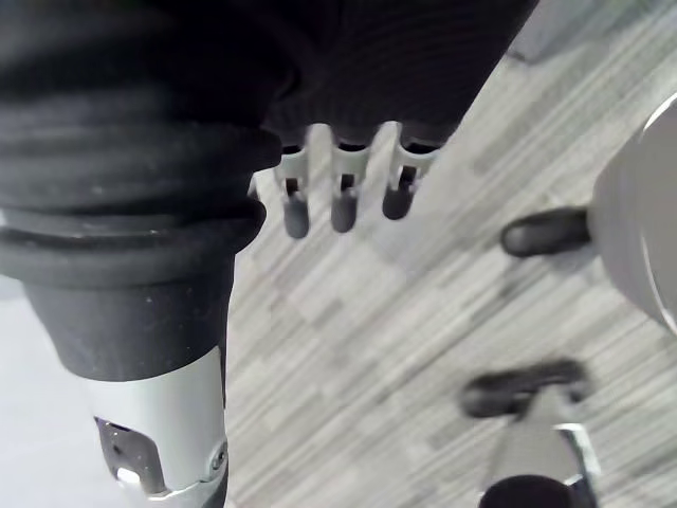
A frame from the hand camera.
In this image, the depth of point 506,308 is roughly 0.519m.
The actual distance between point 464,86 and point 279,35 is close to 0.056m.
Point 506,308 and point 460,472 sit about 0.317m from each other.
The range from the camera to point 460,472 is 0.575m.
